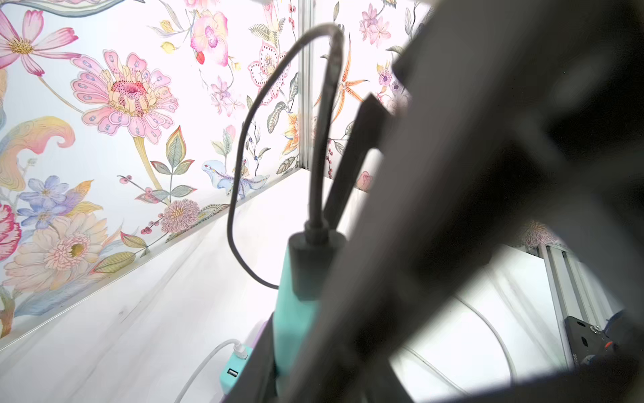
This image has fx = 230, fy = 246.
How far forward until the jaws are level with the blue power strip? 0.09m
I need to point straight at the blue power strip. How much left/right, how much up/down? 0.10m to the left, 0.19m down
